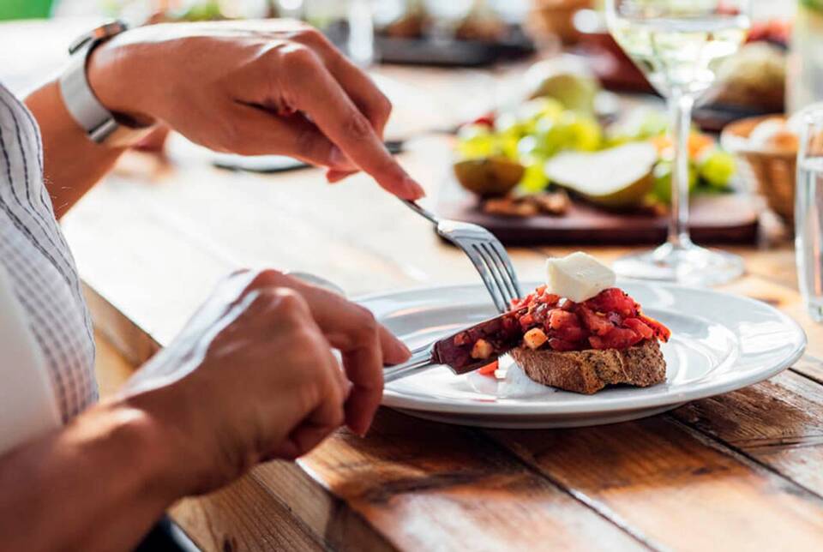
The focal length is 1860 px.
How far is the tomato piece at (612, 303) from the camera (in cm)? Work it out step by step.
Edges: (584, 302), (640, 311)
Real span ≈ 2.6 cm
Span in pixels = √((640 - 584)² + (311 - 302)²) = 57 px
Distance from the camera = focal length × real span / span in pixels = 1860 × 2.6 / 57 = 84.8 cm
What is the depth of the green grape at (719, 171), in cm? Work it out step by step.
Edges: (717, 148), (717, 189)
Real span ≈ 2.7 cm
Span in pixels = 189 - 148 = 41 px
Distance from the camera = focal length × real span / span in pixels = 1860 × 2.7 / 41 = 122.5 cm
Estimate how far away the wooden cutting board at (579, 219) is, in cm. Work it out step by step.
Edges: (437, 209), (759, 227)
Real span ≈ 19.9 cm
Span in pixels = √((759 - 437)² + (227 - 209)²) = 323 px
Distance from the camera = focal length × real span / span in pixels = 1860 × 19.9 / 323 = 114.6 cm
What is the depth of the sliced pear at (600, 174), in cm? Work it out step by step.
Edges: (544, 172), (658, 155)
Real span ≈ 7.4 cm
Span in pixels = √((658 - 544)² + (172 - 155)²) = 115 px
Distance from the camera = focal length × real span / span in pixels = 1860 × 7.4 / 115 = 119.7 cm
